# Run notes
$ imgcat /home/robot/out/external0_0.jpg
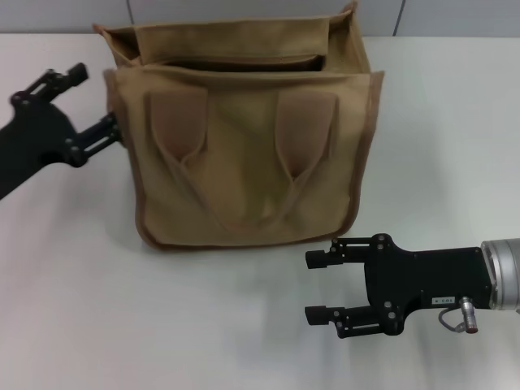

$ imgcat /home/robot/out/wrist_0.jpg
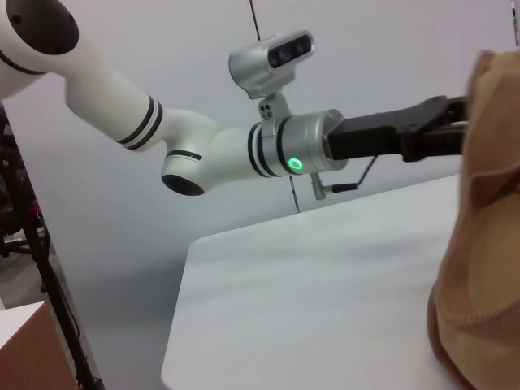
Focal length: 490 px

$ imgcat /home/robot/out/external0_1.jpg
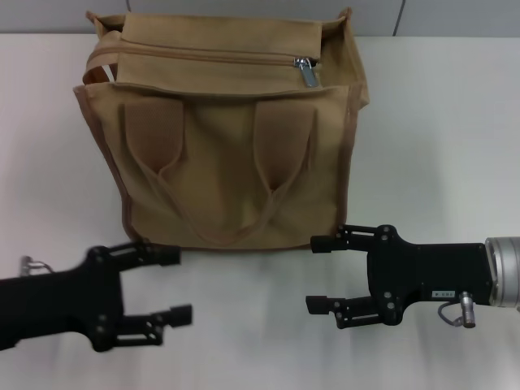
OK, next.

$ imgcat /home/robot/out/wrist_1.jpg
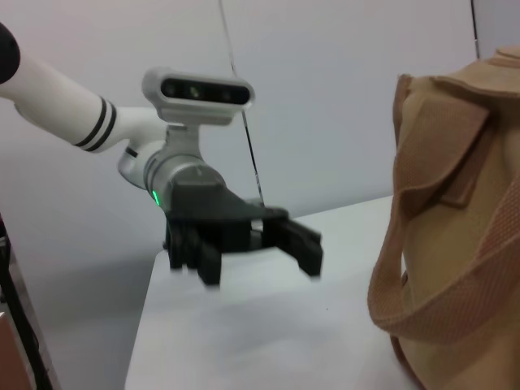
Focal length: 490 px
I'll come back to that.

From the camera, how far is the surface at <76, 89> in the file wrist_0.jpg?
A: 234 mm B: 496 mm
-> B
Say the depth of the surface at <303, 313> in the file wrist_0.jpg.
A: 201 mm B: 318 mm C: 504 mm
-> C
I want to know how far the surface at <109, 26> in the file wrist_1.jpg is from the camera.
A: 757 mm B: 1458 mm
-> A
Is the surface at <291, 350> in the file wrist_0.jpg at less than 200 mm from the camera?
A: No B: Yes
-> A
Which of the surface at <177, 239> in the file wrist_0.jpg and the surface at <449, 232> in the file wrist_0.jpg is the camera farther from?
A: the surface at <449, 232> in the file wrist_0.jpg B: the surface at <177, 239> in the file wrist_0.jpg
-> B
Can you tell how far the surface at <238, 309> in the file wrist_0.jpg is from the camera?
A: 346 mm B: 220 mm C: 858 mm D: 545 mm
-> D
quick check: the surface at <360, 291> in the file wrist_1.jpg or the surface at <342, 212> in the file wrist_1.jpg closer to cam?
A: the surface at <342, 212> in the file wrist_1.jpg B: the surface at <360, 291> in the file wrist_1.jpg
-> B
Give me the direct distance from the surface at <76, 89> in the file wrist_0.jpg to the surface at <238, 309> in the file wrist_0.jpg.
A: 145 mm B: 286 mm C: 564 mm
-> B
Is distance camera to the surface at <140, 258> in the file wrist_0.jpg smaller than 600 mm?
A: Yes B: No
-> B
